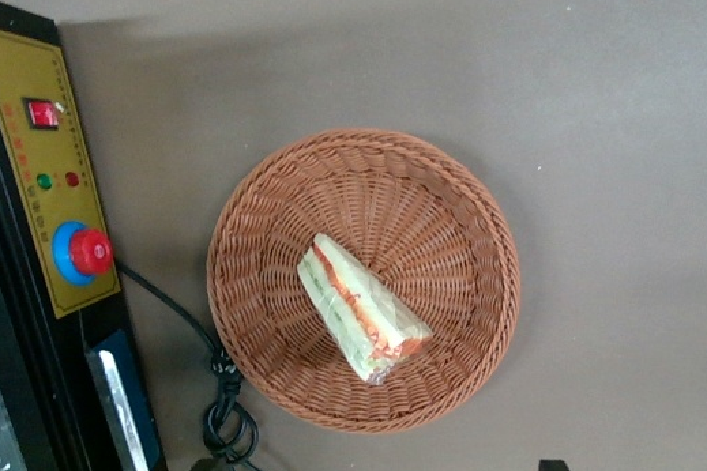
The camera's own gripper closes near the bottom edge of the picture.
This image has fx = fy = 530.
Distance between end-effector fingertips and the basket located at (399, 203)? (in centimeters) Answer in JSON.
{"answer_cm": 37.3}

